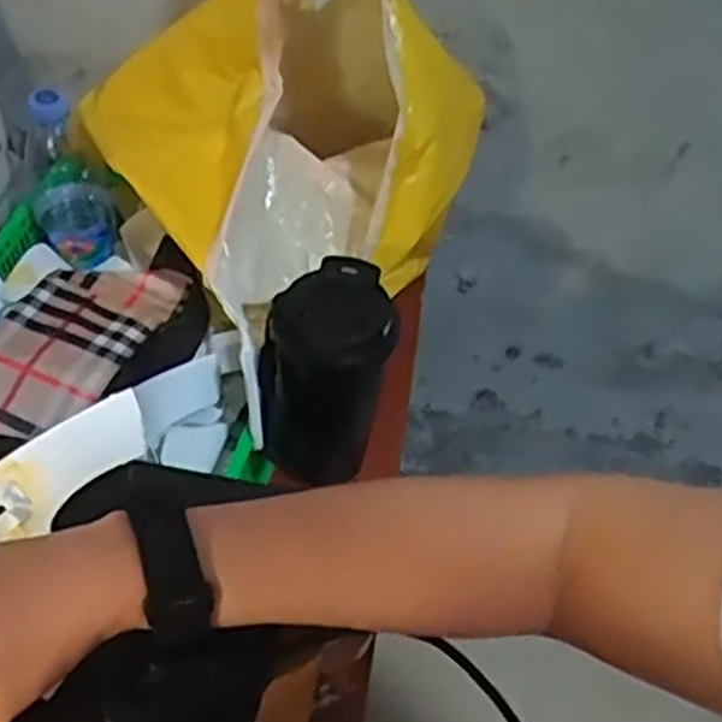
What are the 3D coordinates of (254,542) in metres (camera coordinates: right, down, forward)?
(-0.047, 0.080, 0.394)

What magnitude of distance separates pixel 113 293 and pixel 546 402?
2.126ft

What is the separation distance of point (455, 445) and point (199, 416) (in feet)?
2.132

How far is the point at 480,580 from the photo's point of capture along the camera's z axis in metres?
0.399

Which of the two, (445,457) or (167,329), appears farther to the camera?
(445,457)

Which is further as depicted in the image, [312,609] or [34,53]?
[34,53]

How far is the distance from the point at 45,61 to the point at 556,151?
53.1 cm

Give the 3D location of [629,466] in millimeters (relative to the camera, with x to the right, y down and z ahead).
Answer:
(366, 144, 1242)

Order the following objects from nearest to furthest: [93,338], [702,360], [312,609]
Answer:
[312,609] < [93,338] < [702,360]

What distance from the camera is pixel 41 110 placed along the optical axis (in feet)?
2.448

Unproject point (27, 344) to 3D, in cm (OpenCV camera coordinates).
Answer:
(-25.9, -1.3, 69.0)

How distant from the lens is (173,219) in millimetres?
703

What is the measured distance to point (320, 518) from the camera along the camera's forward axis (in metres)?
0.400

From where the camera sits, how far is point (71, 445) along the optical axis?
1.634 ft

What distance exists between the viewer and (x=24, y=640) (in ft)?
1.119

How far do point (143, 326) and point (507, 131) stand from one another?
0.455 metres

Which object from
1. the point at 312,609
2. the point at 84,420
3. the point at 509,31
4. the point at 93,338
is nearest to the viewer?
the point at 312,609

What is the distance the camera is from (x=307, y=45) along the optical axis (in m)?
0.870

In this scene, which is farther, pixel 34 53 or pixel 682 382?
pixel 682 382

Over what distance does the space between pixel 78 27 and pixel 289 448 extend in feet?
1.496

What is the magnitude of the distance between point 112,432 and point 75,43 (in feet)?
1.669

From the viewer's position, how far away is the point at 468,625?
40.2cm

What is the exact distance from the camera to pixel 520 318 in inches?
43.38
